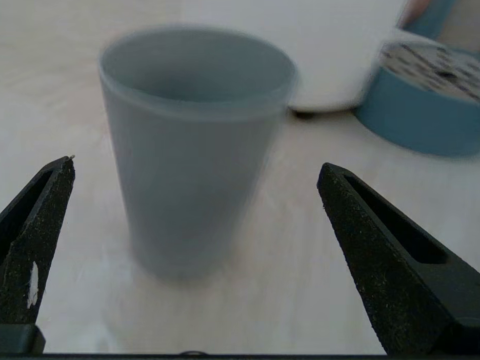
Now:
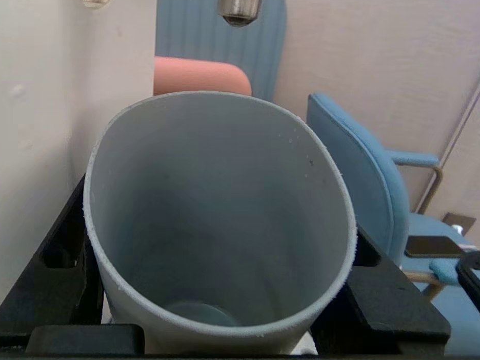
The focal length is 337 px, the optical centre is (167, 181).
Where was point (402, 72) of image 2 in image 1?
out of view
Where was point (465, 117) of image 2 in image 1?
out of view
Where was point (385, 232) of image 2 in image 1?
out of view
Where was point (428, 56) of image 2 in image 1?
out of view
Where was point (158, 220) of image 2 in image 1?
out of view
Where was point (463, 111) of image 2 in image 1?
out of view
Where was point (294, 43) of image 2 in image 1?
out of view
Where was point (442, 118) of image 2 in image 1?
out of view
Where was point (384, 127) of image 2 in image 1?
out of view
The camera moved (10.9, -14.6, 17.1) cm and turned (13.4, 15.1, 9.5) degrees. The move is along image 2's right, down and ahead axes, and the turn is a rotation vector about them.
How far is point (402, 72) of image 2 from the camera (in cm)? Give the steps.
Match in image 1: out of view, so can't triangulate
Estimated depth: about 124.4 cm
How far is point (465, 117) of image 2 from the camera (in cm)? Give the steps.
Match in image 1: out of view, so can't triangulate
Estimated depth: about 120.0 cm
